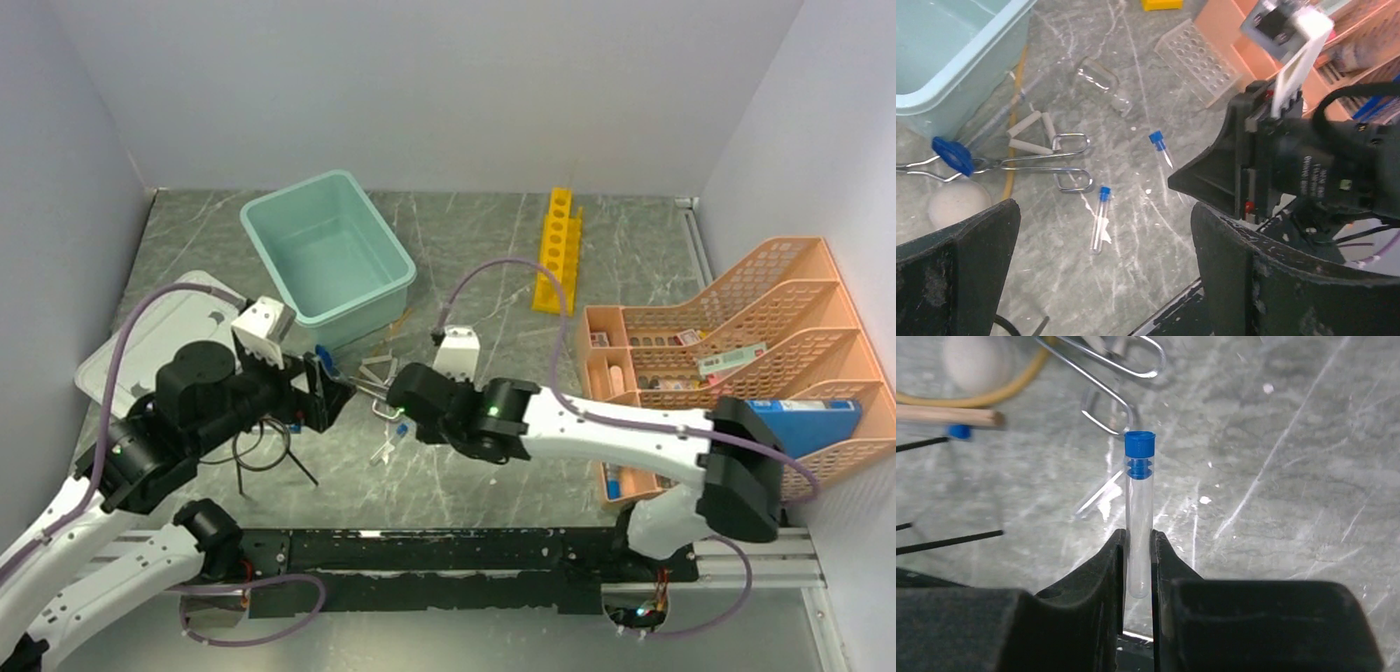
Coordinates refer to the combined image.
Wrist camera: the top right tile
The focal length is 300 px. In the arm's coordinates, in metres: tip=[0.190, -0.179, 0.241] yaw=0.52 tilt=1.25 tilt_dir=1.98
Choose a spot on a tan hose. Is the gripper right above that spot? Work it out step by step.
Tan hose: at (1012, 151)
Spot straight below the gripper: (1050, 247)
Error right in the picture ≈ -0.057 m
Error up in the picture ≈ 0.114 m
Picture right, in the arm's axes = (cos(yaw), sin(yaw)) = (cos(0.52), sin(0.52)) = (0.868, 0.497)
Picture up, in the arm's axes = (-sin(yaw), cos(yaw)) = (-0.497, 0.868)
Move = error right × picture right + error up × picture up = -0.057 × (0.868, 0.497) + 0.114 × (-0.497, 0.868) = (-0.106, 0.071) m
Goal = tip + move = (0.190, -0.179) + (-0.106, 0.071) = (0.084, -0.108) m
Length of the move = √((-0.106)² + 0.071²) = 0.128 m
Lined up (within 0.02 m)? 0.128 ≥ 0.02, so no
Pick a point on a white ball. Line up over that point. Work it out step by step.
White ball: at (957, 203)
Spot straight below the gripper: (1050, 247)
Error right in the picture ≈ -0.105 m
Error up in the picture ≈ 0.040 m
Picture right, in the arm's axes = (cos(yaw), sin(yaw)) = (cos(0.52), sin(0.52)) = (0.868, 0.497)
Picture up, in the arm's axes = (-sin(yaw), cos(yaw)) = (-0.497, 0.868)
Move = error right × picture right + error up × picture up = -0.105 × (0.868, 0.497) + 0.040 × (-0.497, 0.868) = (-0.111, -0.017) m
Goal = tip + move = (0.190, -0.179) + (-0.111, -0.017) = (0.079, -0.196) m
Length of the move = √((-0.111)² + (-0.017)²) = 0.112 m
Already lined up (within 0.02 m)? 0.112 ≥ 0.02, so no
